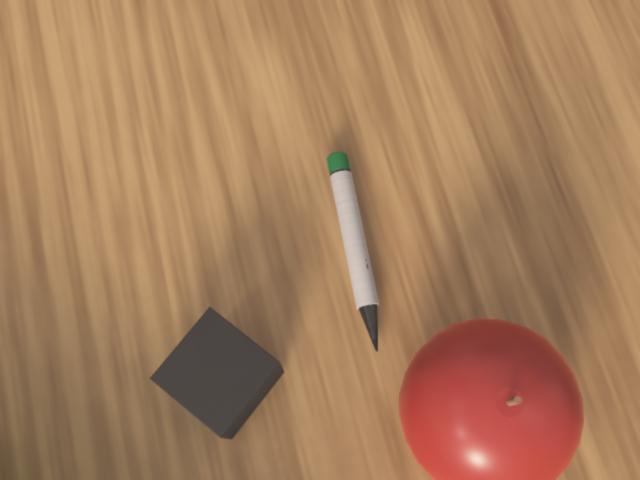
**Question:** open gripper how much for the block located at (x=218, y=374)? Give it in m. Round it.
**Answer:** 0.04 m

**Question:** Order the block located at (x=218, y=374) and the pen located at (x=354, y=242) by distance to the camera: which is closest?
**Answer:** the block

